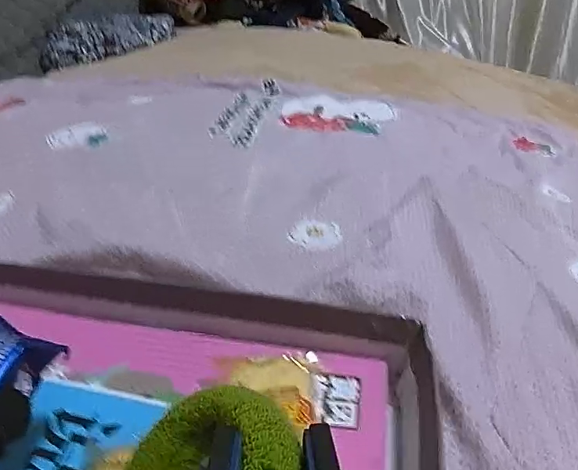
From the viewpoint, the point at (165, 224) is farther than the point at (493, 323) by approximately 6.8 centimeters.
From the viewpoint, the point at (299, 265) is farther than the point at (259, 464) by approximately 20.5 centimeters.
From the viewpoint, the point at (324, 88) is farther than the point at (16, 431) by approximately 55.5 centimeters.
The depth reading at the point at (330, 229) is 34.1 centimeters.
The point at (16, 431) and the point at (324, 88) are 63.9 centimeters apart.
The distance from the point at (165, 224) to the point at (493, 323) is 22.8 centimeters.
